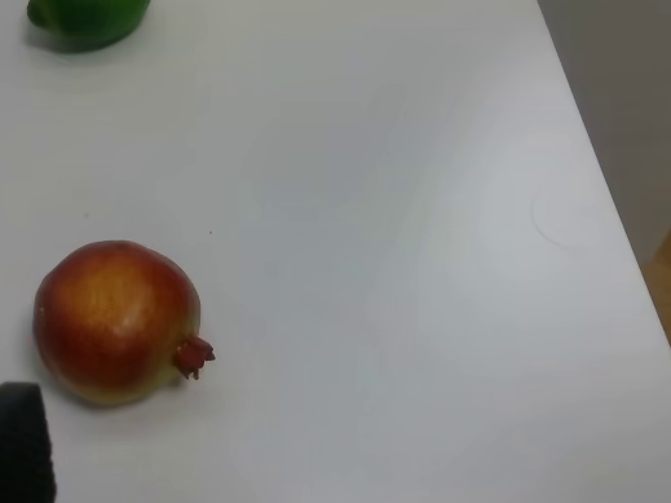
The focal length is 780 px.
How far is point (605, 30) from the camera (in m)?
0.742
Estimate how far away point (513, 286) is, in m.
0.417
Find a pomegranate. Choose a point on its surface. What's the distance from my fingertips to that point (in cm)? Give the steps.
Where the fingertips would meet: pixel (389, 446), depth ≈ 12.0 cm
Pomegranate: pixel (117, 307), depth ≈ 33.9 cm
Ahead = object depth - fingertip depth = 33.9 - 12.0 = 21.9 cm
Right of the fingertips ≈ -11.0 cm
Down from the fingertips ≈ -0.5 cm
Total distance = √(ahead² + right² + down²) = √(21.9² + (-11.0)² + (-0.5)²) = 24.5 cm
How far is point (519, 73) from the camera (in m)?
0.529
